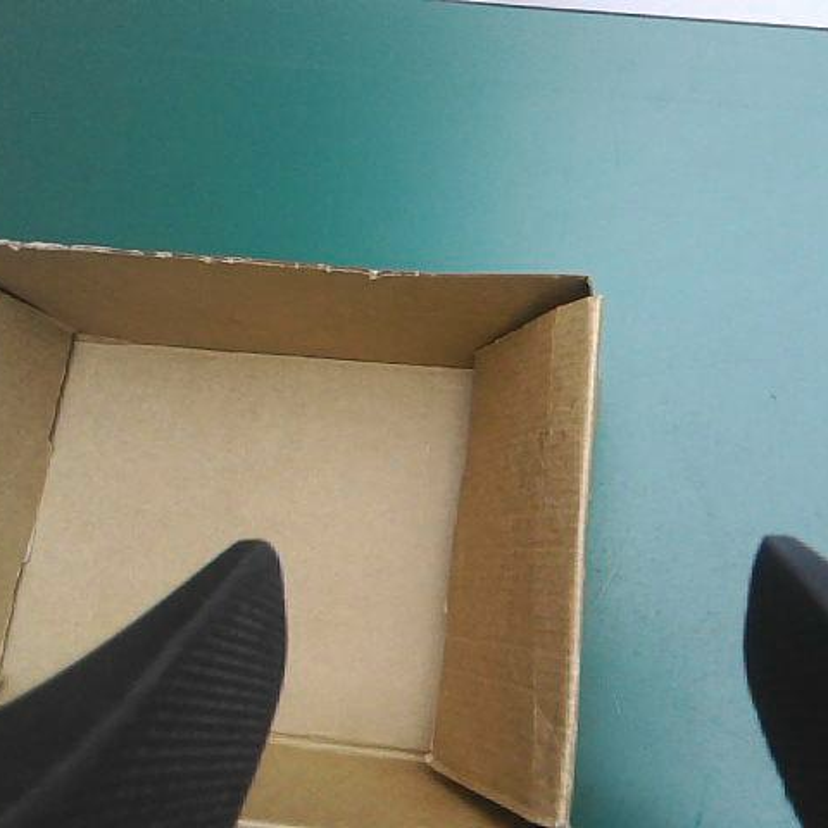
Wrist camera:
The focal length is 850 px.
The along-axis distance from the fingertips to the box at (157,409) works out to 26 centimetres.
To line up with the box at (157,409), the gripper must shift left.
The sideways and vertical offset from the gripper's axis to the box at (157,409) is 16 centimetres left and 8 centimetres down.
